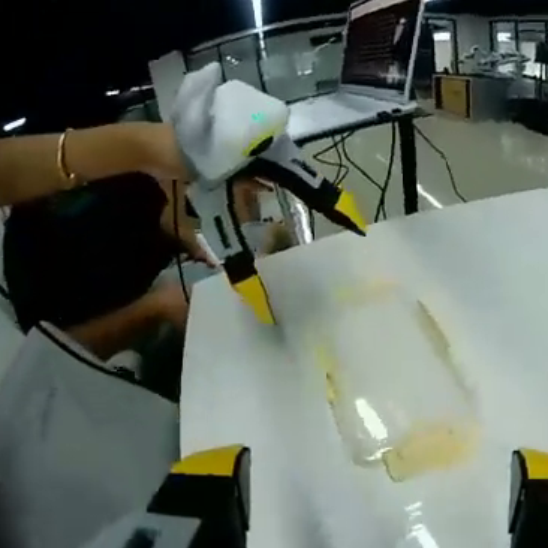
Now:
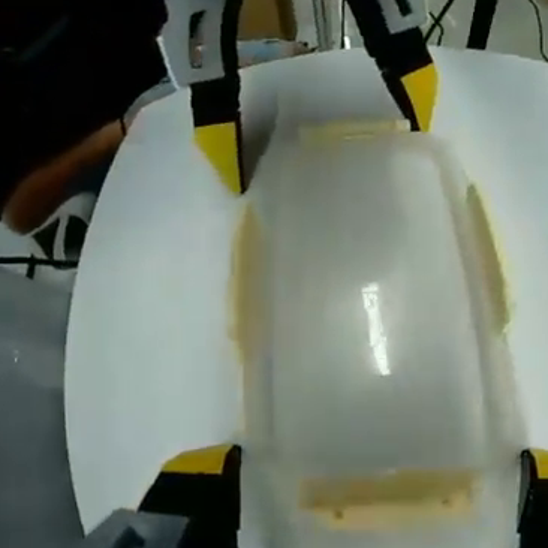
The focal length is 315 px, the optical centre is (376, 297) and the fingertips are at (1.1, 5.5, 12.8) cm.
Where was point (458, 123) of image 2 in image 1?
[406, 271]
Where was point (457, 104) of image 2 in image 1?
[403, 259]
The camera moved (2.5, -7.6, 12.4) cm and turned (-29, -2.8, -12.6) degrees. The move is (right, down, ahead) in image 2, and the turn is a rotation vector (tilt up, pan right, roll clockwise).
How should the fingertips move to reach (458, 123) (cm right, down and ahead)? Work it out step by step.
Same point in image 1: (406, 271)
Lens distortion: too large to triangulate
Depth ≈ 17.7 cm
Right of the camera ≈ 5.3 cm
Down from the camera ≈ -11.3 cm
From the fingertips = (right, down, depth) - fingertips = (5.3, -11.3, 17.7) - (1.1, 5.5, 12.8) = (4.2, -16.8, 4.9) cm
Would closing now pinch that exact spot? no
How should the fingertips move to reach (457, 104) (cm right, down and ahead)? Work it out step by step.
Same point in image 1: (403, 259)
Lens distortion: too large to triangulate
Depth ≈ 18.5 cm
Right of the camera ≈ 5.6 cm
Down from the camera ≈ -13.6 cm
From the fingertips = (right, down, depth) - fingertips = (5.6, -13.6, 18.5) - (1.1, 5.5, 12.8) = (4.5, -19.1, 5.7) cm
Would closing now pinch that exact spot? no
